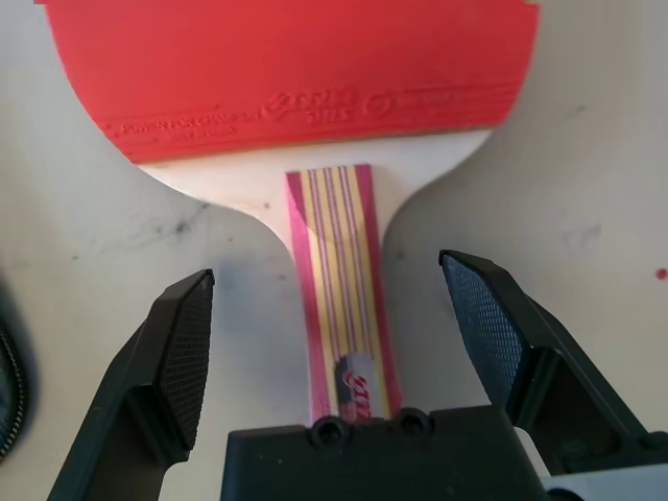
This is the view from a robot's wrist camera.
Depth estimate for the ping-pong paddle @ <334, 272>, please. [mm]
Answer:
The ping-pong paddle @ <334, 272> sits about 117 millimeters away.
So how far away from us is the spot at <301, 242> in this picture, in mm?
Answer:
Estimated at 117 millimeters.
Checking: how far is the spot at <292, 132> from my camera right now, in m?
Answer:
The depth is 0.119 meters.
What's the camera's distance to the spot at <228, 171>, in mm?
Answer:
It's about 119 millimeters away.
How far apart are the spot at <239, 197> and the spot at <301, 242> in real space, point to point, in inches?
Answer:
My estimate is 0.9 inches.
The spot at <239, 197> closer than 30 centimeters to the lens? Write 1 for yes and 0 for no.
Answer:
1
